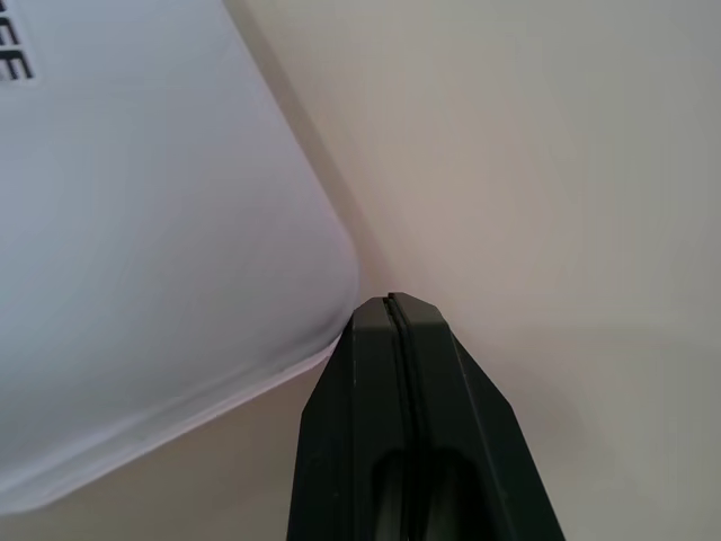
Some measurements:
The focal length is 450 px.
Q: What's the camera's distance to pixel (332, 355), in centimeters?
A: 7.7 centimeters
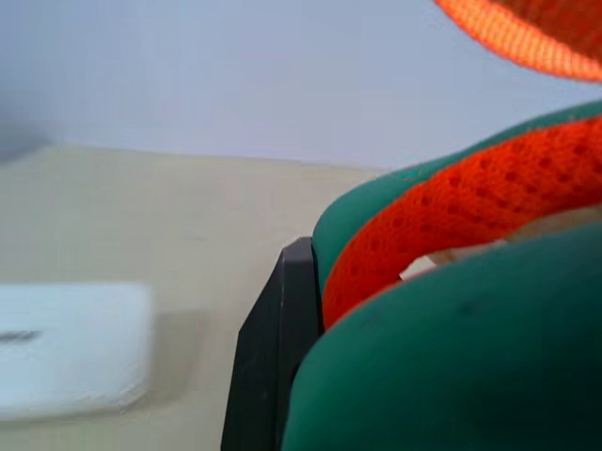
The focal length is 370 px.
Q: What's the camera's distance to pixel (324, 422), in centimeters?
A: 6.3 centimeters
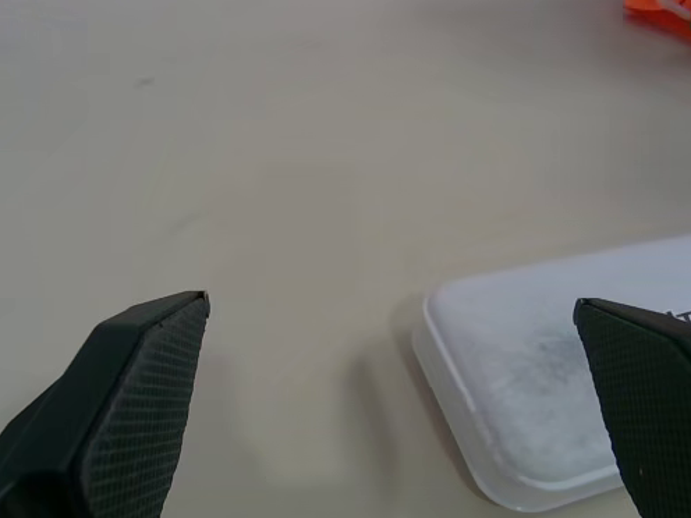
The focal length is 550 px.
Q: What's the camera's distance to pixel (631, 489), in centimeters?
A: 8.0 centimeters
